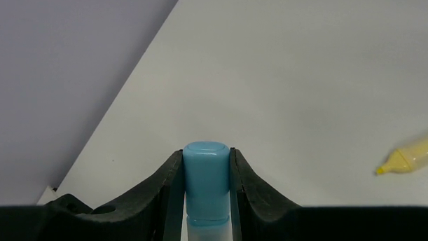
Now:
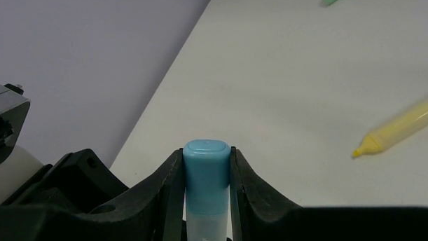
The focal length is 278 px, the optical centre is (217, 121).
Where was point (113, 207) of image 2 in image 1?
on the gripper
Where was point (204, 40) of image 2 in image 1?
[197, 10]
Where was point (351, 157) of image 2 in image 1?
[374, 173]
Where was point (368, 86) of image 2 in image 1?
[398, 90]
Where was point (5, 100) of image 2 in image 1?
out of view
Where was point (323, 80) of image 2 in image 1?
[343, 76]
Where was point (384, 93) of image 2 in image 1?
[417, 101]
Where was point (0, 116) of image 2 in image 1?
moved
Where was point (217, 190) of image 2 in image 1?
moved
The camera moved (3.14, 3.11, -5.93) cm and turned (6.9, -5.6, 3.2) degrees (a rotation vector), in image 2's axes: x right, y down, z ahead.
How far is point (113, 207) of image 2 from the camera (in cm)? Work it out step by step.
In image 1: it moves with the camera, so can't triangulate
Depth by eye ≈ 7.7 cm
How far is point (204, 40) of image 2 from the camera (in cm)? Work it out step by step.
In image 1: (197, 10)
Lens distortion: small
Corrected for the turn = (197, 10) rotated by (-6.9, 5.6, -3.2) degrees = (219, 48)
Parallax in x = 219 − 204 = 15 px
Pixels from centre = 219 − 217 = 2 px
Depth = (focal length × move right − pixels from centre × move ahead) ÷ parallax = (278 × 3.14 − 2 × (-5.93)) ÷ 15 = (872.92 − (-11.86)) ÷ 15 = 884.78 ÷ 15 = 59.0 cm
